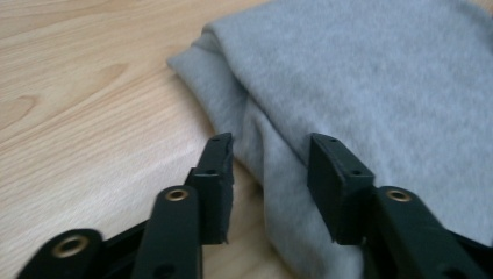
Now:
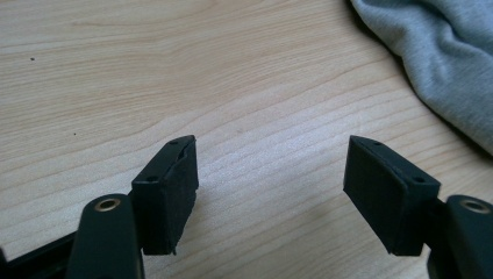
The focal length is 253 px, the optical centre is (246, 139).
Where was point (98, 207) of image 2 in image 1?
on the gripper
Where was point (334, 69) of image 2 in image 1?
hidden
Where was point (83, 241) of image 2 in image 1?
on the gripper
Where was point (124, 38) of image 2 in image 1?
out of view
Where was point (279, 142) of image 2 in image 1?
out of view
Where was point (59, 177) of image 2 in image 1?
out of view
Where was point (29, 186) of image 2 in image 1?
out of view
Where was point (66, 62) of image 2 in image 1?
out of view
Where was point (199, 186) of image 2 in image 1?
on the gripper
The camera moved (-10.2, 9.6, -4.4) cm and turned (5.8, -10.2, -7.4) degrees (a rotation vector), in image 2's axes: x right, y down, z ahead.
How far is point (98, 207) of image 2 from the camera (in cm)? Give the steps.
Match in image 1: it moves with the camera, so can't triangulate
Depth ~ 6.4 cm
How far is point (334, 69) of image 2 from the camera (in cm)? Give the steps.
Match in image 1: hidden, so can't triangulate
Depth ~ 16.1 cm
